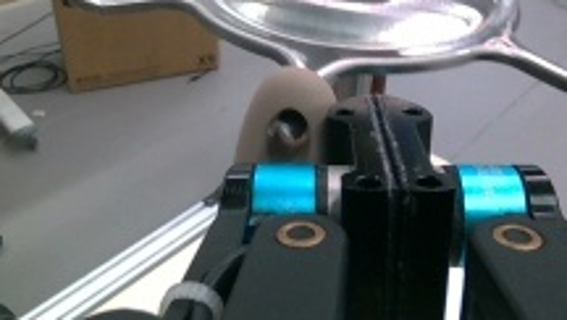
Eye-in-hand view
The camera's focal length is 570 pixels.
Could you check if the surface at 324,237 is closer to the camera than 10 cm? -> Yes
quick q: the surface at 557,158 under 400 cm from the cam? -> Yes
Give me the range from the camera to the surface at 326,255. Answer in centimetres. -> Approximately 6.9 cm.
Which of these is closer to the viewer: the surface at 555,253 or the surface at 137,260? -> The surface at 555,253 is the nearer one.
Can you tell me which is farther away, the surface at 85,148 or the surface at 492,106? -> Farther: the surface at 492,106
